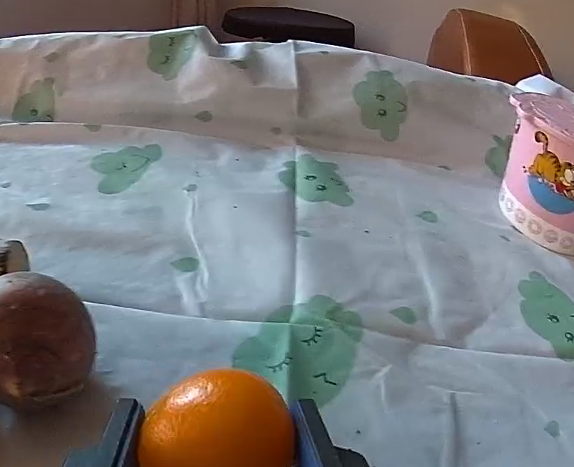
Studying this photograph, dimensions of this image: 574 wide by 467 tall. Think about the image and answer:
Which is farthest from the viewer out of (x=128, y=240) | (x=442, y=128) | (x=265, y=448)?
(x=442, y=128)

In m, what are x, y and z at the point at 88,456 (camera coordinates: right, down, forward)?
(-0.041, 0.047, 0.082)

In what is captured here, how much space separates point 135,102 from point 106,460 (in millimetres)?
313

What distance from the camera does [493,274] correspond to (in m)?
0.24

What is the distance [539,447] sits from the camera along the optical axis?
0.15 meters

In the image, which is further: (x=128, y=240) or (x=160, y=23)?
(x=160, y=23)

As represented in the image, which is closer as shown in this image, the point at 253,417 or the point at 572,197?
the point at 253,417

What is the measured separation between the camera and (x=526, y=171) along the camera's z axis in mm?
279

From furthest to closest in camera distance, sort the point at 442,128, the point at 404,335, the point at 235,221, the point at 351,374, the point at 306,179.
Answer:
the point at 442,128 > the point at 306,179 > the point at 235,221 > the point at 404,335 > the point at 351,374

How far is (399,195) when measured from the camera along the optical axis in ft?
0.98

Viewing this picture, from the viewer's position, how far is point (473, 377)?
18.1cm

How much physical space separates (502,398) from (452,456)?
4.2 centimetres

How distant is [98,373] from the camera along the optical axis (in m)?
0.16

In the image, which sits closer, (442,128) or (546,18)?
(442,128)

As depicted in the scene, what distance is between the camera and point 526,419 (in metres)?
0.17

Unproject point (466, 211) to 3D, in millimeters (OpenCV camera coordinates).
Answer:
(123, -17, 298)

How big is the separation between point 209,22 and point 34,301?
7.764 ft

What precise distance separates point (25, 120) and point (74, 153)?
0.299 ft

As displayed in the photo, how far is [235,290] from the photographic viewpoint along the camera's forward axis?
0.667 feet

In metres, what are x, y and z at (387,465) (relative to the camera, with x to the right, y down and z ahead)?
(0.037, 0.078, 0.142)

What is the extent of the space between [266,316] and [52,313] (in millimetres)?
90

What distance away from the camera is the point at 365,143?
343mm

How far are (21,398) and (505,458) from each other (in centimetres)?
17.4
